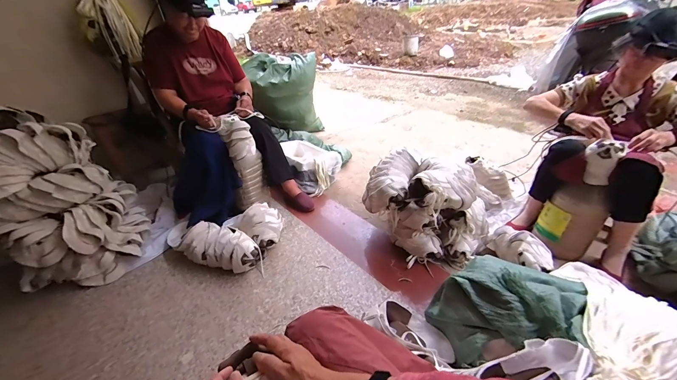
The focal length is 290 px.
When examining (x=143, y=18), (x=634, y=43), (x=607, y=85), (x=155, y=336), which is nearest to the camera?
(x=155, y=336)

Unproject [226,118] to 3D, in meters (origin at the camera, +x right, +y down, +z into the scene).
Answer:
(-0.499, -0.319, 1.307)

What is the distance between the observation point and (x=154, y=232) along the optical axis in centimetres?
129.8

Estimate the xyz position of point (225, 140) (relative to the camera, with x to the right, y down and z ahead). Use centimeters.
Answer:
(-48.1, -21.0, 124.5)

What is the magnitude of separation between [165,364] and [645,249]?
6.231 ft

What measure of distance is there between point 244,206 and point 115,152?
0.86m

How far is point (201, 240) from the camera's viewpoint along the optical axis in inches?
44.67

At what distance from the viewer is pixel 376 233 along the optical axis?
122.5 centimetres

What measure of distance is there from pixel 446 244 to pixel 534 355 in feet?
1.74

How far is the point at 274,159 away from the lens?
56.23 inches

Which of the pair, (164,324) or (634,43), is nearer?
(164,324)

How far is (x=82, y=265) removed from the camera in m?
1.08

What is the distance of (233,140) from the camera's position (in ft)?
3.98

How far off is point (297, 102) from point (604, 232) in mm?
1930

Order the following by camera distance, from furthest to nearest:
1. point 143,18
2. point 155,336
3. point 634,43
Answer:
1. point 143,18
2. point 634,43
3. point 155,336

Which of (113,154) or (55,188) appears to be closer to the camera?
(55,188)

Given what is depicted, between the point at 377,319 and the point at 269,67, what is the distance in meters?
1.94

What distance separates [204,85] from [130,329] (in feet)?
3.44

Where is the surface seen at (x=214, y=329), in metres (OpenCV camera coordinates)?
(-0.405, 0.456, 0.956)

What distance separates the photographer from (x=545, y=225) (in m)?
1.26

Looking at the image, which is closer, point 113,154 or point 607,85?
point 607,85

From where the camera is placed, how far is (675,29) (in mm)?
1027

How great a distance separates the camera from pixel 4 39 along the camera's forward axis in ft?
4.54
